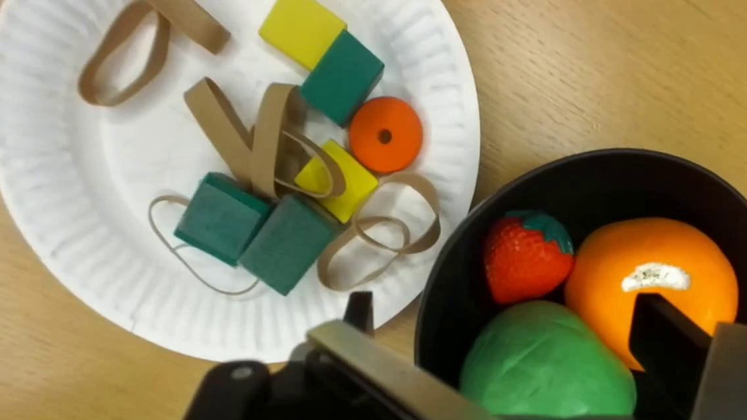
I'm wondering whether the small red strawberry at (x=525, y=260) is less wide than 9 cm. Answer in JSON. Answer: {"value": true}
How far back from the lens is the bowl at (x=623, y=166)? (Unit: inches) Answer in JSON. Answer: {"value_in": 8}
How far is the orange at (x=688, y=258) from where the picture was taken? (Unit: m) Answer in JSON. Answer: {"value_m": 0.21}
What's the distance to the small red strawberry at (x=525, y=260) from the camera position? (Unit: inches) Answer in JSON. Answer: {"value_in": 9}
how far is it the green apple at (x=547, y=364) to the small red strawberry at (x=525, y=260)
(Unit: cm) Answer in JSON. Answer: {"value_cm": 5}
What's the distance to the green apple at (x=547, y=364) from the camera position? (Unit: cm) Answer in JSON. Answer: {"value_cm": 20}
